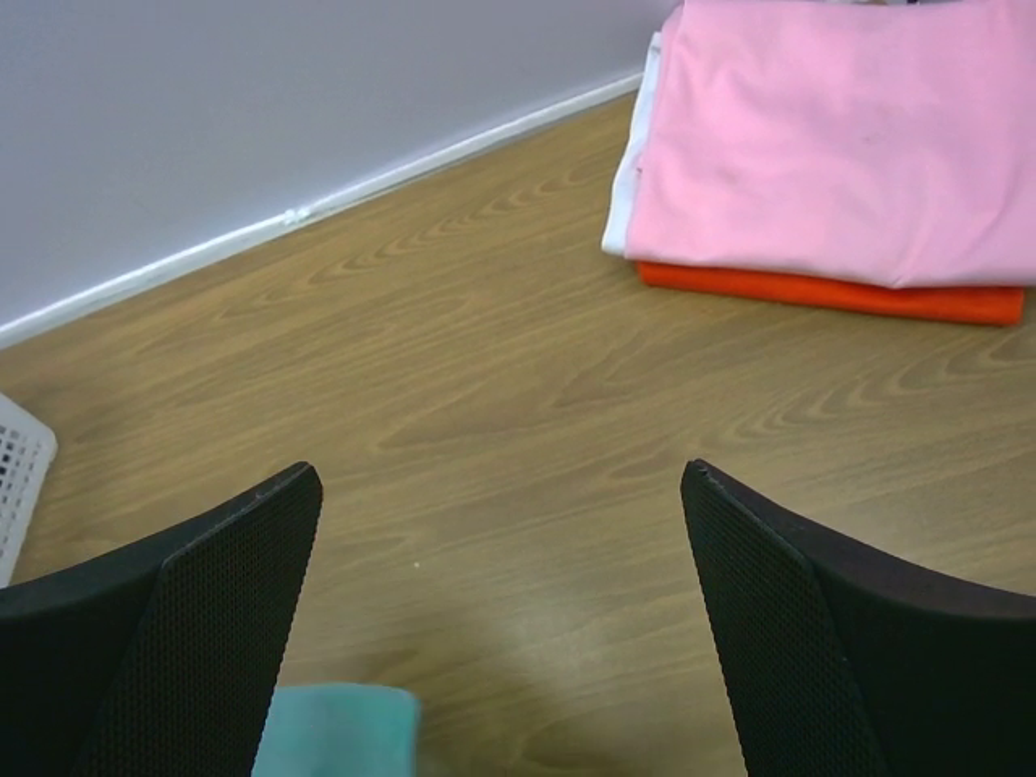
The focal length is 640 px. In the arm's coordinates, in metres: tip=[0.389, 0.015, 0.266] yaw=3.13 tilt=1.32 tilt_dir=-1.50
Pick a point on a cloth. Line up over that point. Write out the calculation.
Cloth: at (832, 141)
Going straight down, the gripper lands at: (653, 599)
Error right in the image ≈ 0.141 m
Error up in the image ≈ 0.252 m
Image right, in the arm's axes = (cos(yaw), sin(yaw)) = (cos(3.13), sin(3.13)) = (-1.000, 0.012)
Image up, in the arm's axes = (-sin(yaw), cos(yaw)) = (-0.012, -1.000)
Move = error right × image right + error up × image up = 0.141 × (-1.000, 0.012) + 0.252 × (-0.012, -1.000) = (-0.144, -0.250) m
New position = tip + move = (0.389, 0.015) + (-0.144, -0.250) = (0.245, -0.235) m
Length of the move = √((-0.144)² + (-0.250)²) = 0.289 m
Lined up already (within 0.02 m)? 0.289 ≥ 0.02, so no
